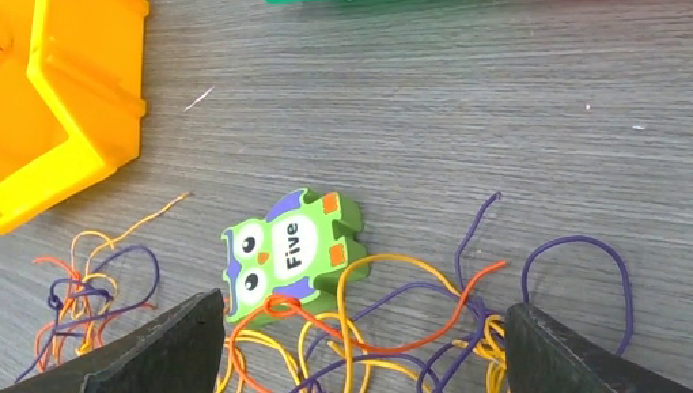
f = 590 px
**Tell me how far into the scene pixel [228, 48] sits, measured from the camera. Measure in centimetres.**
Roughly 37.5 cm.

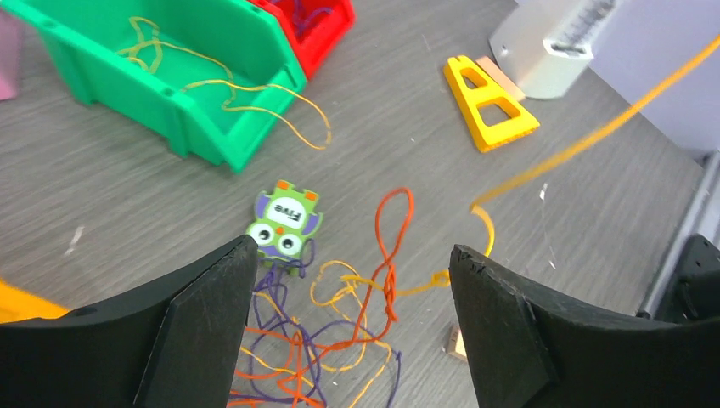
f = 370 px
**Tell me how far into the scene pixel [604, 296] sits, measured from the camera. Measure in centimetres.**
Roughly 37.8 cm.

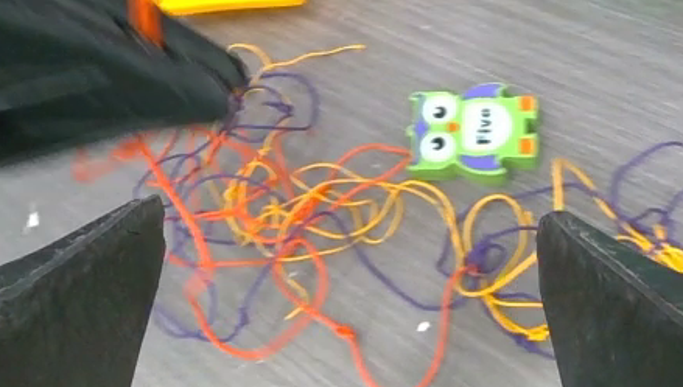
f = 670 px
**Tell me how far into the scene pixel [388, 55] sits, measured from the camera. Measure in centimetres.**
Roughly 41.6 cm.

